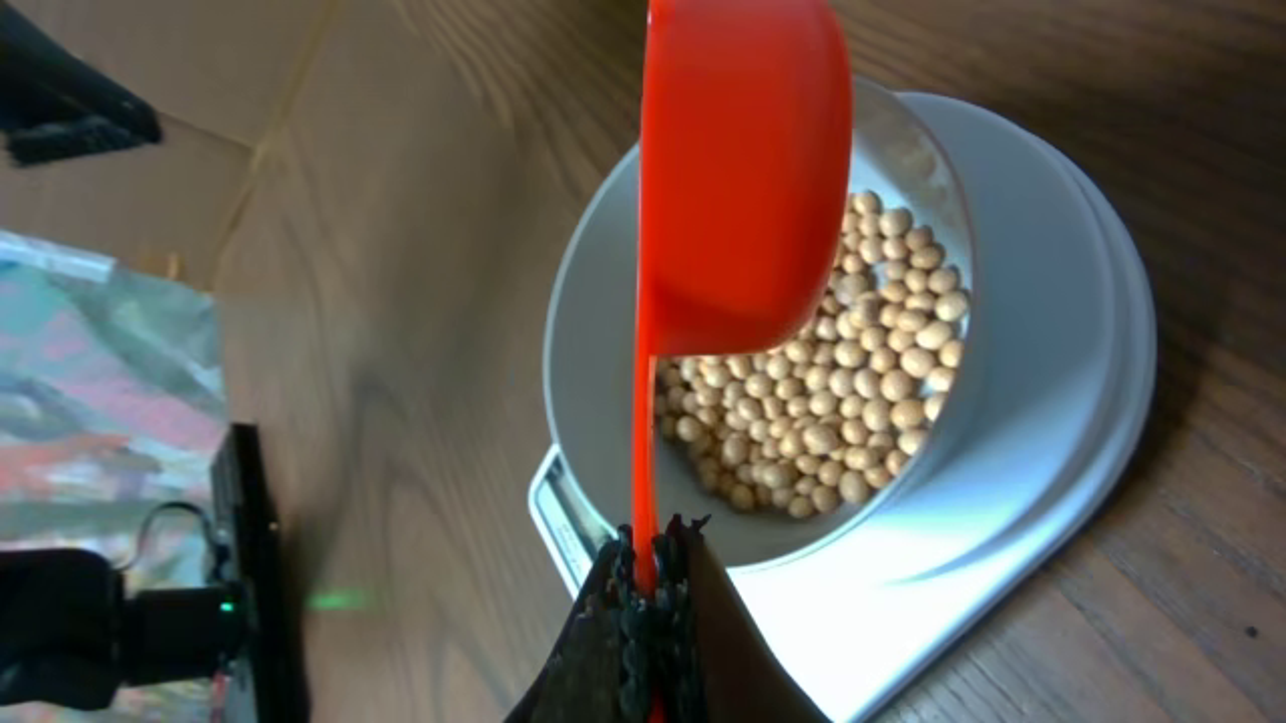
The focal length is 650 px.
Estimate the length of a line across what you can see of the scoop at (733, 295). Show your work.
Actual size ≈ 2.8 cm
Opposite edges: (637, 293), (818, 298)
Size in pixels = sqrt((818 - 637)^2 + (298 - 293)^2) = 181 px
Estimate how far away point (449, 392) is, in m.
0.40
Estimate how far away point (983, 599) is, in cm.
16.2
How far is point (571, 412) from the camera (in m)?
0.19
